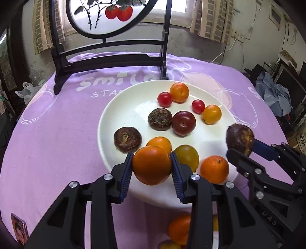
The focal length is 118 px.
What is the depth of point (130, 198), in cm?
13.9
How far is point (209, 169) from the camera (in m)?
0.13
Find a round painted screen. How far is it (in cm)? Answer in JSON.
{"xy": [107, 57], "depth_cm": 29.5}
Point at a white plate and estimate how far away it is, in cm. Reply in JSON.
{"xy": [122, 107], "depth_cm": 22.0}
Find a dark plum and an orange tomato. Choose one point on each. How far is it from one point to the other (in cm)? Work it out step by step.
Dark plum: pixel (183, 123), depth ≈ 17.8 cm
Orange tomato: pixel (151, 165), depth ≈ 9.7 cm
Difference in the image plane ≈ 6.2 cm
Depth difference = 17.8 - 9.7 = 8.1 cm
Total distance = √(difference in the image plane² + depth difference²) = √(6.2² + 8.1²) = 10.2 cm
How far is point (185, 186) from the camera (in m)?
0.07
